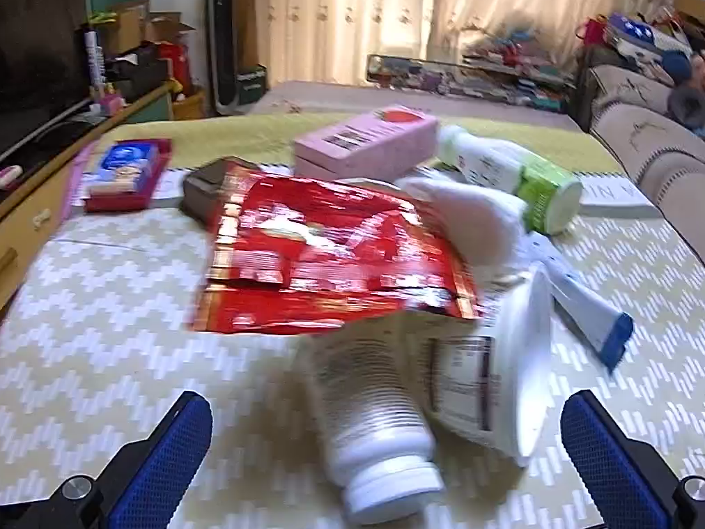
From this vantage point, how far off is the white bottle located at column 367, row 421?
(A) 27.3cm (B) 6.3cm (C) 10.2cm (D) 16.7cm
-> (D)
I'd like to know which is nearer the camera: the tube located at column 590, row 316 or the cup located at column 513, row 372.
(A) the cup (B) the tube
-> (A)
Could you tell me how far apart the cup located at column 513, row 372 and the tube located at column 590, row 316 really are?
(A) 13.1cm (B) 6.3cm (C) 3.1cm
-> (A)
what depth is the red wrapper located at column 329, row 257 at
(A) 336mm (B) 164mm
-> (B)
